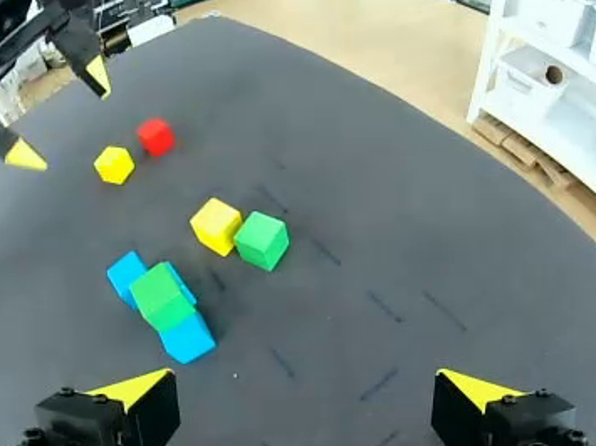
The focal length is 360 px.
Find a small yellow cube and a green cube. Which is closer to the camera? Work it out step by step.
Small yellow cube: at (115, 166), depth ≈ 33.8 cm
Green cube: at (261, 238), depth ≈ 26.3 cm
Compare the depths: 26.3 < 33.8
Answer: green cube
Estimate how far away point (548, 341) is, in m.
0.233
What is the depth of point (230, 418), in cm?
21.9
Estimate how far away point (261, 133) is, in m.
0.379
